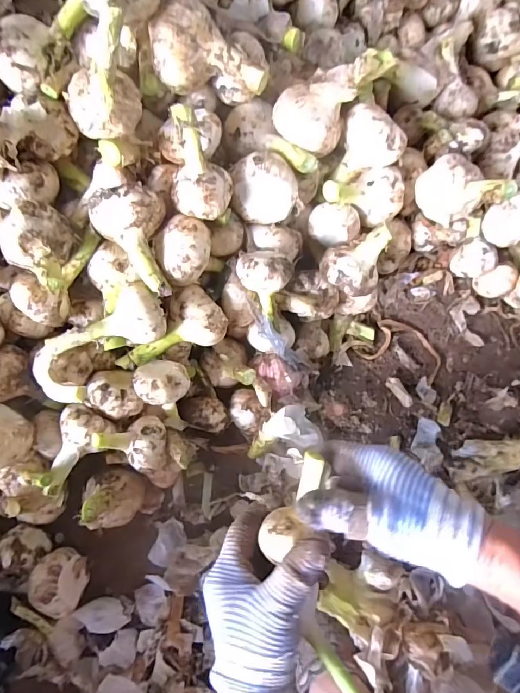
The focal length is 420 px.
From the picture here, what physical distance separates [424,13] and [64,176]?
0.453m

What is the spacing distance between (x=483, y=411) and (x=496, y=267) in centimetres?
16.4

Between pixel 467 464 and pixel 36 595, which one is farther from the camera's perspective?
pixel 467 464

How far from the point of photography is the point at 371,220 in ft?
1.399

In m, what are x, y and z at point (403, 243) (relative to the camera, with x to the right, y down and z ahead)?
(0.155, -0.110, 0.448)

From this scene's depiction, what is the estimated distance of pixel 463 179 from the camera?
0.387 meters

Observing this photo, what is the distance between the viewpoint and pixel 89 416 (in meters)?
0.383

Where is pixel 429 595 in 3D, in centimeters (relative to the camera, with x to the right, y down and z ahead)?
(17.0, 24.9, 41.6)

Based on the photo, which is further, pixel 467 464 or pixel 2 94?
pixel 467 464

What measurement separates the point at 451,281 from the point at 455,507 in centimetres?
30.2

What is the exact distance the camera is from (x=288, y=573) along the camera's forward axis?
27.3 centimetres

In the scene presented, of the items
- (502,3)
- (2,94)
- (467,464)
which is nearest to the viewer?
(2,94)

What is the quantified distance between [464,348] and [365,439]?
6.33 inches

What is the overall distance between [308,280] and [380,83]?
0.707 feet

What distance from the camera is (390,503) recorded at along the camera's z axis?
27.5cm

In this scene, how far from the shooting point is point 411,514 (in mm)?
270

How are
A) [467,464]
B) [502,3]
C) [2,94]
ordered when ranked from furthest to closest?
[502,3] > [467,464] > [2,94]

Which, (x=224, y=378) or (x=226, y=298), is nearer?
(x=226, y=298)

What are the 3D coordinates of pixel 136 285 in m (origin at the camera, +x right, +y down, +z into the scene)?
(-0.106, -0.052, 0.357)

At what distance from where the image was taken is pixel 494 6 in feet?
1.628

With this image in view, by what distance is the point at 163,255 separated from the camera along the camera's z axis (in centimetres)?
36.6

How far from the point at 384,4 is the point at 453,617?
624 millimetres

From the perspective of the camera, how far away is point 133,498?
42.1cm
